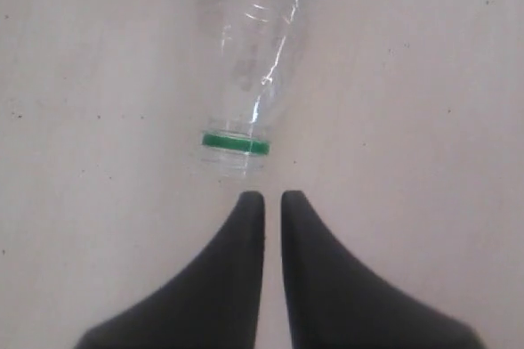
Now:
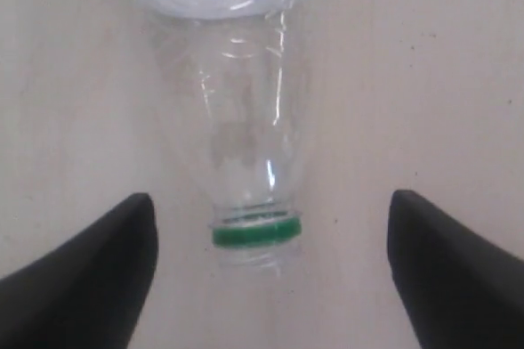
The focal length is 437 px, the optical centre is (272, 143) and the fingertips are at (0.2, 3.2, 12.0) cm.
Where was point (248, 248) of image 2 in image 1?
[226, 152]
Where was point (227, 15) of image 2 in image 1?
out of view
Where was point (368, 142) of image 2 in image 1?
[335, 112]
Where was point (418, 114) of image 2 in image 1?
[378, 103]
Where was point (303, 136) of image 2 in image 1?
[287, 90]
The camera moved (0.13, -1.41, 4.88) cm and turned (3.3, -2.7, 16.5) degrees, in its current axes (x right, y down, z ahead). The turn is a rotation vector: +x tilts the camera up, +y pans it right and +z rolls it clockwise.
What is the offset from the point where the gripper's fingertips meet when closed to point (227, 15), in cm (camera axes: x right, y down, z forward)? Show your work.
In image 1: out of view, so can't triangulate
Estimated depth ≈ 18.2 cm
Right of the camera = (x - centre x) * depth / focal length = (227 - 272) * 18.2 / 437 = -1.9 cm
Down from the camera = (y - centre y) * depth / focal length = (15 - 143) * 18.2 / 437 = -5.3 cm
Offset = (right, down, depth) - fingertips = (-1.9, -5.3, 18.2) - (0.2, 3.2, 12.0) = (-2.1, -8.5, 6.2) cm
Between the fingers? no
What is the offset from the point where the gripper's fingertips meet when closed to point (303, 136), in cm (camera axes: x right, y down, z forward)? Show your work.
In image 1: (287, 90)
Lens distortion: small
With the camera's turn undone = (287, 90) rotated by (-3.3, 2.7, -16.5) degrees = (295, 110)
Disparity in y = 110 - 136 = -26 px
Pixels from centre = 110 - 143 = -33 px
Depth = (focal length * move down - pixels from centre * move ahead) / disparity = (437 * (-1.41) - (-33) * 4.88) / (-26) = (-616.17 - (-161.04)) / (-26) = -455.13 / (-26) = 17.5 cm
Right of the camera = (x - centre x) * depth / focal length = (303 - 272) * 17.5 / 437 = 1.2 cm
Down from the camera = (y - centre y) * depth / focal length = (136 - 143) * 17.5 / 437 = -0.3 cm
Offset = (right, down, depth) - fingertips = (1.2, -0.3, 17.5) - (0.2, 3.2, 12.0) = (1.0, -3.5, 5.5) cm
Between the fingers? no
